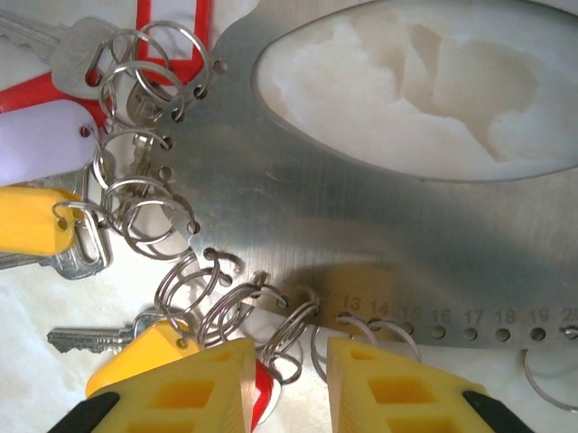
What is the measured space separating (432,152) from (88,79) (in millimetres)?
110

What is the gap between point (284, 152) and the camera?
109 mm

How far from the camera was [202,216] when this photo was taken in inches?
4.49

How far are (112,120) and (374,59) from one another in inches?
3.29

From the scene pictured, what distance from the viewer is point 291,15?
4.11 inches

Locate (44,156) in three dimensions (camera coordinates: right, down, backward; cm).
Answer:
(-8.0, -2.1, -11.5)

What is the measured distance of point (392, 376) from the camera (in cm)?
7.0

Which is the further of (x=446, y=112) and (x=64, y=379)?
(x=64, y=379)

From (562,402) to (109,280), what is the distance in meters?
0.151

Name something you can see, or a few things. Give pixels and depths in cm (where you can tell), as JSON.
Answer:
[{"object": "red tag", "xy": [262, 401], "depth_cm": 11.5}, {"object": "ring", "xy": [298, 333]}]

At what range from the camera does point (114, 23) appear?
0.361 feet

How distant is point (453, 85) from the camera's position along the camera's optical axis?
4.03 inches

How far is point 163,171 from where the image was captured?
0.114m

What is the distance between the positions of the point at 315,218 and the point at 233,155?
0.106 ft

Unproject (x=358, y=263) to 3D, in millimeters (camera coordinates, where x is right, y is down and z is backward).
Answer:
(22, 14, -111)

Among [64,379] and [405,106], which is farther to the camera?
[64,379]

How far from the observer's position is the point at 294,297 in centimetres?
11.4

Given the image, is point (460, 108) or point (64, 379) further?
point (64, 379)
